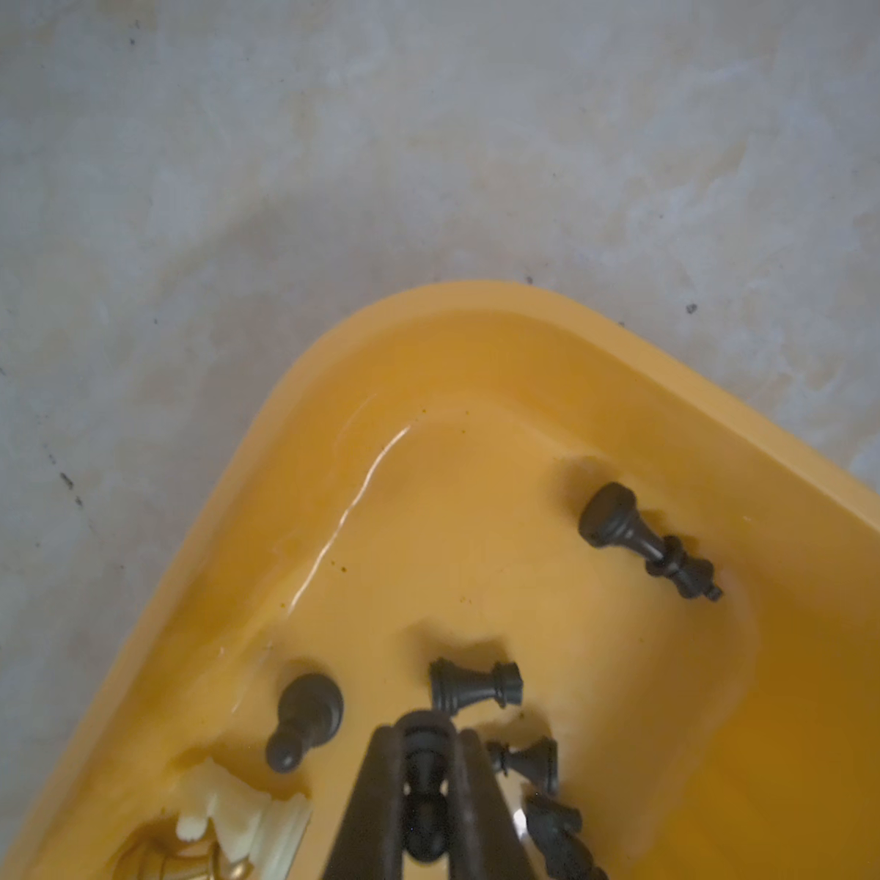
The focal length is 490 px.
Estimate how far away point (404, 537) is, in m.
0.158
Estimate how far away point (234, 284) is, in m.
0.164
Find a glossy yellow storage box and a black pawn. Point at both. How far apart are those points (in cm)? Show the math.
Glossy yellow storage box: at (788, 731), depth ≈ 13.4 cm
Black pawn: at (309, 704), depth ≈ 15.0 cm
Difference in the image plane ≈ 13.3 cm
Depth difference = 15.0 - 13.4 = 1.6 cm
Total distance = sqrt(difference in the image plane^2 + depth difference^2) = sqrt(13.3^2 + 1.6^2) = 13.4 cm
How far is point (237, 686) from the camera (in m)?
0.160
